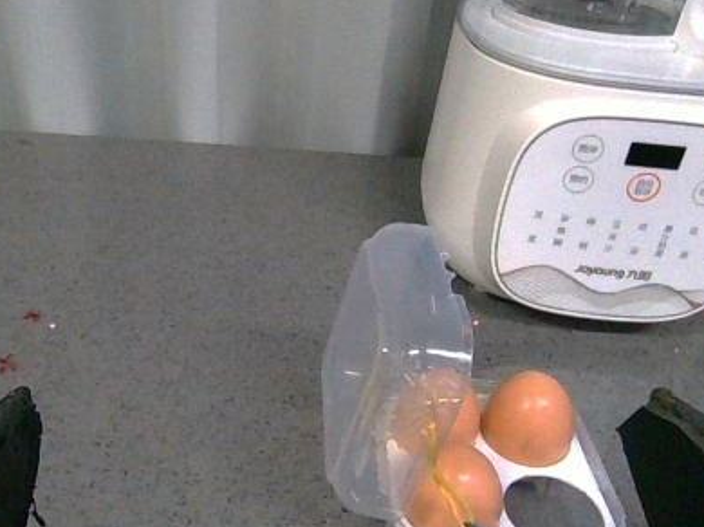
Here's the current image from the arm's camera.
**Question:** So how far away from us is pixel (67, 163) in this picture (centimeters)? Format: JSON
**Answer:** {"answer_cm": 63.3}

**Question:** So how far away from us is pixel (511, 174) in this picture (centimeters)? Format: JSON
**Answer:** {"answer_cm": 42.9}

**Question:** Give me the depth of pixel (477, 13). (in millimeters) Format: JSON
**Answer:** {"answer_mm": 486}

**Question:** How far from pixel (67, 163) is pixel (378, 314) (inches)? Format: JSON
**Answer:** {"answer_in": 18.2}

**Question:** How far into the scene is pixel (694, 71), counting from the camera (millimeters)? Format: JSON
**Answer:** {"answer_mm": 429}

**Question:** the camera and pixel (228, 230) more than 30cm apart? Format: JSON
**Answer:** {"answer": true}

